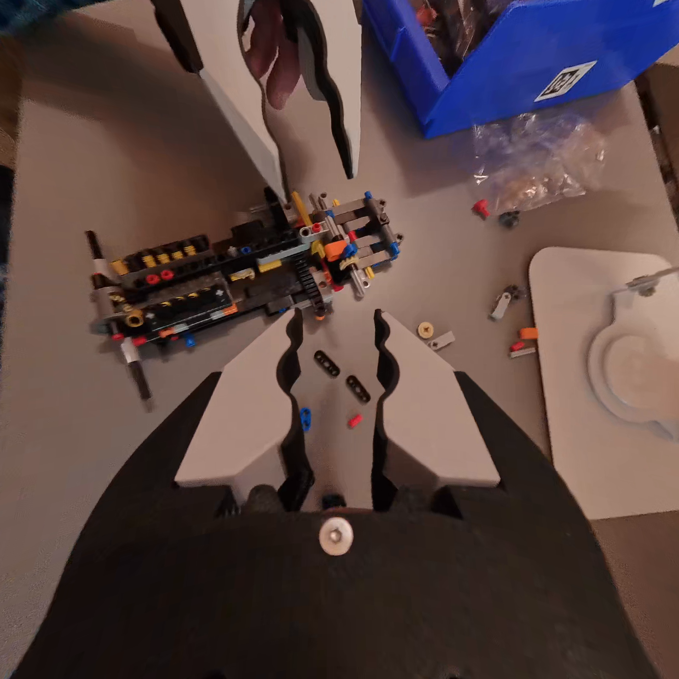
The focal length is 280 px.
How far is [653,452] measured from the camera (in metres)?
0.241

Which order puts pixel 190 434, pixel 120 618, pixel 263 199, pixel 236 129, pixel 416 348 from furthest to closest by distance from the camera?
pixel 263 199
pixel 236 129
pixel 416 348
pixel 190 434
pixel 120 618

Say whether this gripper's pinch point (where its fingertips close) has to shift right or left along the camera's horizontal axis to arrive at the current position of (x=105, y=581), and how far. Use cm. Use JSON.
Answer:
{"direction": "left", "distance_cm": 3.9}

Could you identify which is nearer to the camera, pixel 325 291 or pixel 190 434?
pixel 190 434

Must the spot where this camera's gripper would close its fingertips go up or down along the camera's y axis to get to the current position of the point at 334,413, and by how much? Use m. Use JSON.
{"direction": "down", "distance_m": 0.068}

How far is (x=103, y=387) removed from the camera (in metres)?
0.183

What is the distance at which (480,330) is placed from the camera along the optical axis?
9.34 inches

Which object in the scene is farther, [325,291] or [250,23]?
[250,23]

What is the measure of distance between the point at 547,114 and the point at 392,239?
0.234 m

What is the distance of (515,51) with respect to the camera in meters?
0.194

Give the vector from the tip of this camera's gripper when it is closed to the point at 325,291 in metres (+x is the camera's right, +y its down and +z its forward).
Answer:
(-0.010, -0.019, 0.048)

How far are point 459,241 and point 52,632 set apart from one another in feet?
0.933

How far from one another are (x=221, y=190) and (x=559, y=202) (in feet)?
1.010

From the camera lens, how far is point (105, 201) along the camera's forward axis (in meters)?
0.203

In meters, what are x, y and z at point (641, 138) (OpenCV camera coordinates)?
(0.327, -0.218, 0.308)

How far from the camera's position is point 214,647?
0.038m

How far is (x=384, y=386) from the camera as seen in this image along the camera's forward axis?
112 millimetres

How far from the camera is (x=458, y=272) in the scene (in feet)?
0.797

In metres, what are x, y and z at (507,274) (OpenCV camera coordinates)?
(0.148, -0.057, 0.251)

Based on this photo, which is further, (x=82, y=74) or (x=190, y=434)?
(x=82, y=74)

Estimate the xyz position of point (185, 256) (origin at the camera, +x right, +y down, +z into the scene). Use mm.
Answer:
(-97, -52, 179)

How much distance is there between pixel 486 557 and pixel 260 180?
256 millimetres

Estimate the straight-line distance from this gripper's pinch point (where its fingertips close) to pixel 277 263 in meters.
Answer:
0.077

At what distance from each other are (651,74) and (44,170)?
60.9 centimetres

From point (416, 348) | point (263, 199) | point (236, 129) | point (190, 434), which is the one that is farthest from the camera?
point (263, 199)

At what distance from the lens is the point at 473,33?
0.703ft

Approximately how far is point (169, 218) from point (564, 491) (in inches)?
10.12
